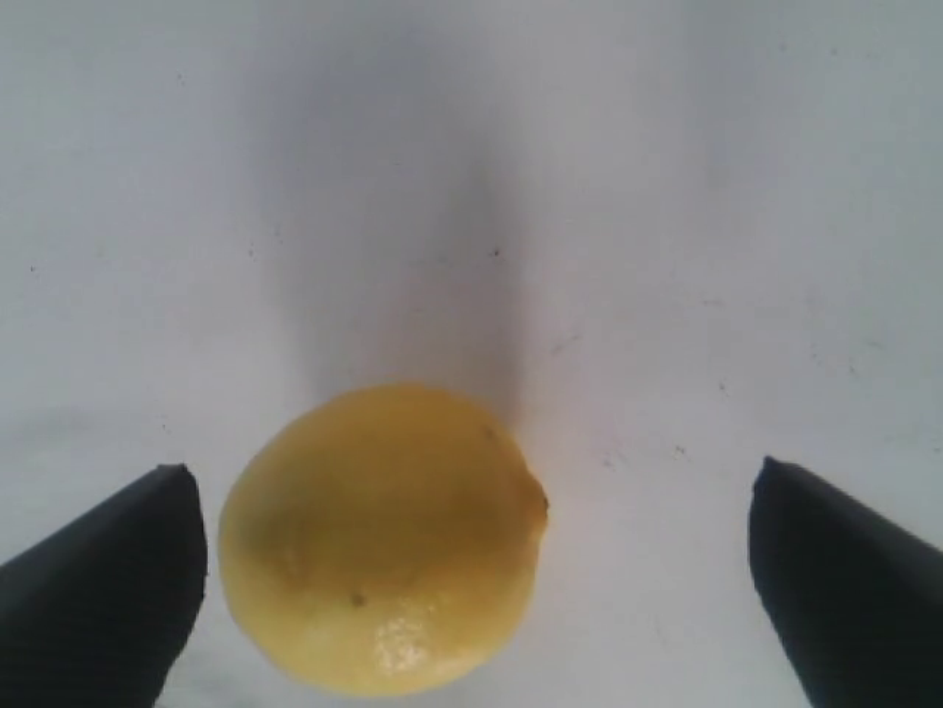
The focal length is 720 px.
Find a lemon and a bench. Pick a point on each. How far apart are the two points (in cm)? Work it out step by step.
Lemon: pixel (380, 539), depth ≈ 12.1 cm
Bench: pixel (663, 221), depth ≈ 15.8 cm
Gap in the image plane ≈ 8.1 cm
Depth gap = 15.8 - 12.1 = 3.7 cm
Straight-line distance = √(gap in the image plane² + depth gap²) = √(8.1² + 3.7²) = 8.9 cm
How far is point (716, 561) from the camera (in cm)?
15.7
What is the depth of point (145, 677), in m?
0.101
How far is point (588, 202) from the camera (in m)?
0.162
